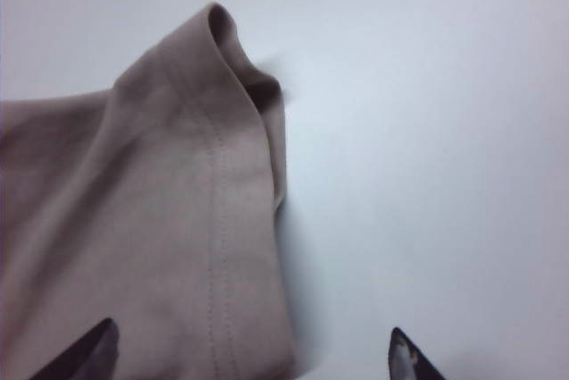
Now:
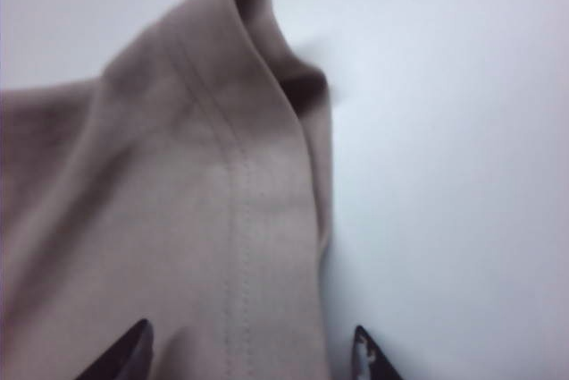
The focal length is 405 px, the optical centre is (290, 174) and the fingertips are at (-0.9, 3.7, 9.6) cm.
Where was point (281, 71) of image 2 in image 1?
[246, 79]
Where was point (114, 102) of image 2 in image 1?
[123, 106]
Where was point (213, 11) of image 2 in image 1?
[196, 37]
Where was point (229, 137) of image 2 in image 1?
[209, 128]
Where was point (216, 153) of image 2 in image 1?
[200, 141]
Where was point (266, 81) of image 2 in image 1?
[235, 86]
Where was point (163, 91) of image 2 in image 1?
[161, 96]
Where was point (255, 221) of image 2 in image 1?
[230, 188]
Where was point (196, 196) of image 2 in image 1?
[186, 174]
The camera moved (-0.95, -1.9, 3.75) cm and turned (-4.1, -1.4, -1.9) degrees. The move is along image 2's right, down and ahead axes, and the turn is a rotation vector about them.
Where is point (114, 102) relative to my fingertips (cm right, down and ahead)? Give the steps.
Same point in image 1: (123, 106)
Lens distortion: small
With the camera's turn undone = (123, 106) rotated by (4.1, 1.4, 1.9) degrees = (135, 71)
Shift in y = 71 - 102 = -31 px
Pixels from centre = 71 - 174 = -103 px
Depth = (focal length * move down - pixels from centre * move ahead) / shift = (405 * (-1.9) - (-103) * 3.75) / (-31) = (-769.5 - (-386.25)) / (-31) = -383.25 / (-31) = 12.4 cm
Right of the camera = (x - centre x) * depth / focal length = (114 - 290) * 12.4 / 405 = -5.4 cm
Down from the camera = (y - centre y) * depth / focal length = (102 - 174) * 12.4 / 405 = -2.2 cm
Offset = (right, down, depth) - fingertips = (-5.4, -2.2, 12.4) - (-0.9, 3.7, 9.6) = (-4.5, -5.9, 2.8) cm
Between the fingers? no
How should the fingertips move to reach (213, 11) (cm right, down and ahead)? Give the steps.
Same point in image 1: (196, 37)
Lens distortion: small
With the camera's turn undone = (196, 37) rotated by (4.1, 1.4, 1.9) degrees = (209, 2)
Shift in y = 2 - 11 = -9 px, too small to triangulate
Depth by eye ~ 10.4 cm
Right of the camera = (x - centre x) * depth / focal length = (213 - 290) * 10.4 / 405 = -2.0 cm
Down from the camera = (y - centre y) * depth / focal length = (11 - 174) * 10.4 / 405 = -4.2 cm
Offset = (right, down, depth) - fingertips = (-2.0, -4.2, 10.4) - (-0.9, 3.7, 9.6) = (-1.1, -7.9, 0.8) cm
Between the fingers? no
